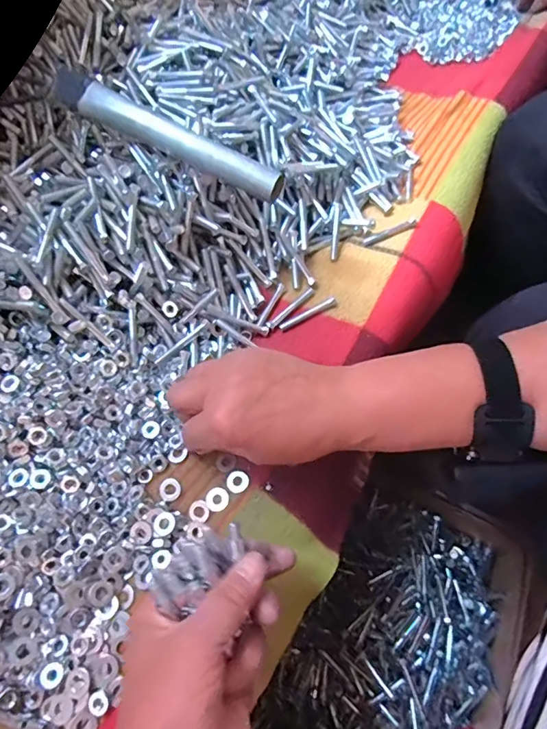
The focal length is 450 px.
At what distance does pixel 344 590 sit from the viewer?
1.920 ft

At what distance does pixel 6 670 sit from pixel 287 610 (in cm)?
19.1

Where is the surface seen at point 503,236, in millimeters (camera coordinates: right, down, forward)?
(287, -159, 556)

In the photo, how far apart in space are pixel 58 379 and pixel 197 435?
0.127 m

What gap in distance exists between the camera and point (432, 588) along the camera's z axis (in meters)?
0.570

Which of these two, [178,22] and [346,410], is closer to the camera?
[346,410]

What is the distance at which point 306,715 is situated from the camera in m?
0.552

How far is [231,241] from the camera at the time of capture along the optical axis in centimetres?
42.2

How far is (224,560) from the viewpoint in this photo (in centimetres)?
27.0

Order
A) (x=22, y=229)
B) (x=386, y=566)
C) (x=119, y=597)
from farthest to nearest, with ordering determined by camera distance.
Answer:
(x=386, y=566), (x=22, y=229), (x=119, y=597)

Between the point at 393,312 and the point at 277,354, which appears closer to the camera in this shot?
the point at 277,354

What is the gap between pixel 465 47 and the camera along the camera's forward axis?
0.605 m

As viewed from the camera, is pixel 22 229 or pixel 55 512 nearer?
pixel 55 512

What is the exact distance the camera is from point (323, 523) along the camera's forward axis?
1.181 ft

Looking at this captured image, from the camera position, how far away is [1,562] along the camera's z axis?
31.2 centimetres

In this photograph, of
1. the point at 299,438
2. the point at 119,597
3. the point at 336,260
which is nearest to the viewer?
the point at 299,438

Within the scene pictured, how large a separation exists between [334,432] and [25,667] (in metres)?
0.258

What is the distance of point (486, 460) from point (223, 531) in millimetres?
197

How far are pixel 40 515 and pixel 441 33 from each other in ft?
2.511

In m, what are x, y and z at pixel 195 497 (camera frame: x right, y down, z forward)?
(-0.061, 0.104, 0.348)

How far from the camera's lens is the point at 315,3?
0.568 metres

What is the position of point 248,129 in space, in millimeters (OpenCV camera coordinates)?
(-24, -227, 430)

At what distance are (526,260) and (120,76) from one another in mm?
511
